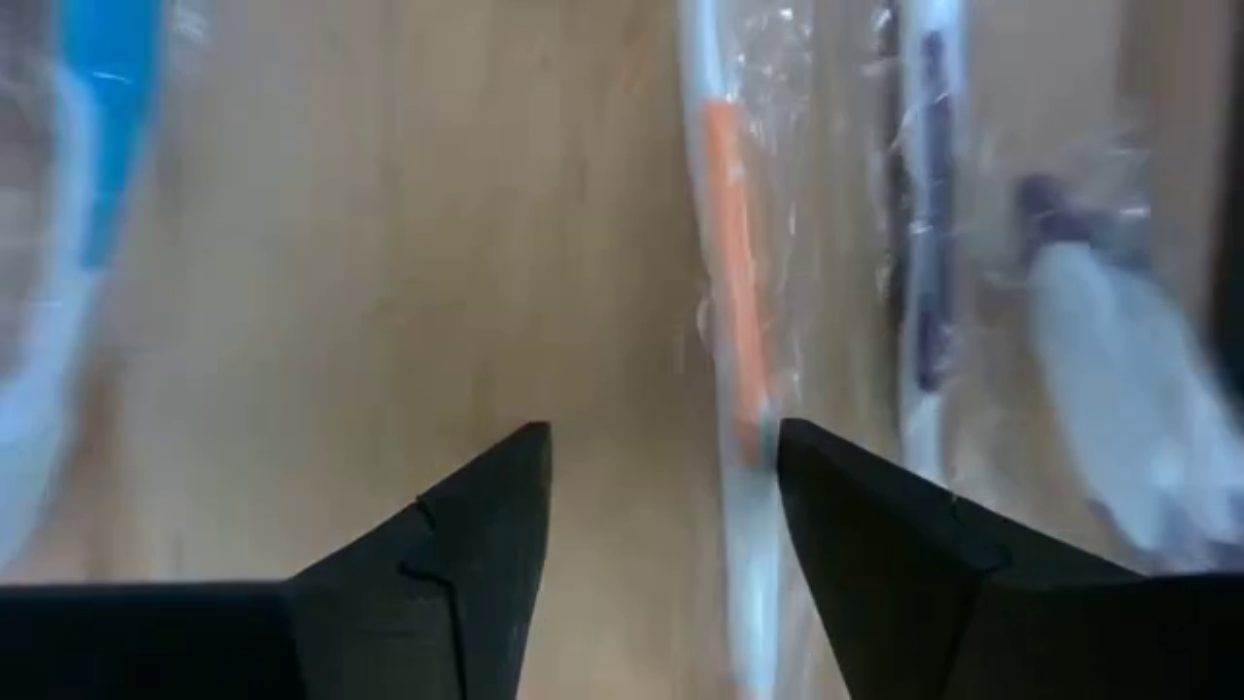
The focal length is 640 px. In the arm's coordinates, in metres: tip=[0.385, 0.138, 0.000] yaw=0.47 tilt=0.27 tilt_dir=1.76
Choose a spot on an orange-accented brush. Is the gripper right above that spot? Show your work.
Orange-accented brush: at (733, 333)
Going straight down, the gripper lands at: (677, 447)
Offset right in the picture ≈ 0.009 m
Offset up in the picture ≈ 0.020 m
Picture right, in the arm's axes = (cos(yaw), sin(yaw)) = (cos(0.47), sin(0.47)) = (0.892, 0.453)
Picture up, in the arm's axes = (-sin(yaw), cos(yaw)) = (-0.453, 0.892)
Move = offset right × picture right + offset up × picture up = 0.009 × (0.892, 0.453) + 0.020 × (-0.453, 0.892) = (-0.001, 0.022) m
Goal = tip + move = (0.385, 0.138) + (-0.001, 0.022) = (0.384, 0.160) m
Distance to move = √((-0.001)² + 0.022²) = 0.022 m
Lined up (within 0.02 m)? 0.022 ≥ 0.02, so no
